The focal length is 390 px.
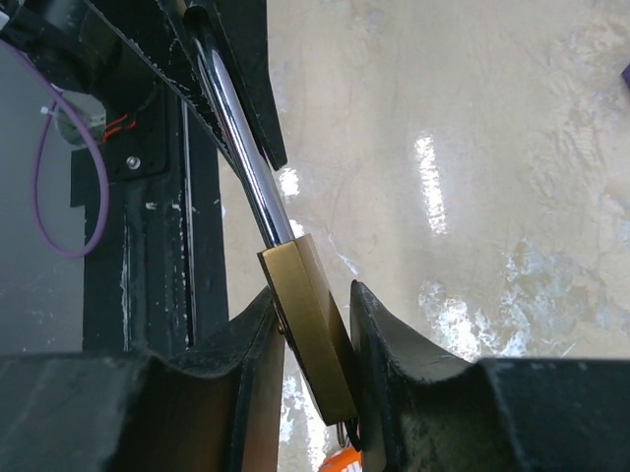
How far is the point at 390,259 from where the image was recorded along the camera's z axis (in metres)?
0.341

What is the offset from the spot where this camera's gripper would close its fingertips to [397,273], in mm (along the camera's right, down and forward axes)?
(66, 10, 188)

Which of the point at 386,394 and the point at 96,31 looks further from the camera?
the point at 96,31

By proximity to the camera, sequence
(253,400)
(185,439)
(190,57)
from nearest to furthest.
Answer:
(185,439) → (253,400) → (190,57)

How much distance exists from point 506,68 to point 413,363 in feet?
1.212

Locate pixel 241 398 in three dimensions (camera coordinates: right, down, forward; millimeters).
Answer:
(-13, 25, 61)

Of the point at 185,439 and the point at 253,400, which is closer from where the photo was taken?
the point at 185,439

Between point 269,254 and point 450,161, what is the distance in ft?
0.967

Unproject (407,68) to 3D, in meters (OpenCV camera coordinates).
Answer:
(0.082, -0.169, 0.374)

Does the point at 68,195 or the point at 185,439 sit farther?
the point at 68,195

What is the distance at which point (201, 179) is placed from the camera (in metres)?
0.395

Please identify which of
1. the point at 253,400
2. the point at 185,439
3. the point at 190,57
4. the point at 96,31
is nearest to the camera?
the point at 185,439

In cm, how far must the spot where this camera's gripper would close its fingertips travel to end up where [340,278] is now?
19.7

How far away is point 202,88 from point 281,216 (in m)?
0.041

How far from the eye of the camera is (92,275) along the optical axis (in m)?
0.387

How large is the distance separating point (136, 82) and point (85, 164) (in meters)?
0.108

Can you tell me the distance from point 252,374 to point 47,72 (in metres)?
0.373

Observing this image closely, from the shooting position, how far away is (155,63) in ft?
0.315

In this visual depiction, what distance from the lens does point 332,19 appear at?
401 mm

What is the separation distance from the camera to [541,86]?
1.131ft

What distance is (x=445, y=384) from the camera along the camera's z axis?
0.138 feet

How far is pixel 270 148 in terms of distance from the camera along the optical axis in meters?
0.131

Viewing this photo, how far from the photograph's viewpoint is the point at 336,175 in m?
0.366

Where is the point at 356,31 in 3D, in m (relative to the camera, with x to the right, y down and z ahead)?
(0.035, -0.214, 0.392)

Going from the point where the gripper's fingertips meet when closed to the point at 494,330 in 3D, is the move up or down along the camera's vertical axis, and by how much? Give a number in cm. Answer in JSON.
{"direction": "down", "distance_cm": 5.4}

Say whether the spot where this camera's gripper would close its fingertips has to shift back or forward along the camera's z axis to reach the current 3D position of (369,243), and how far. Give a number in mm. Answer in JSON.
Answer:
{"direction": "forward", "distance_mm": 198}

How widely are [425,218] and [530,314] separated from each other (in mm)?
114
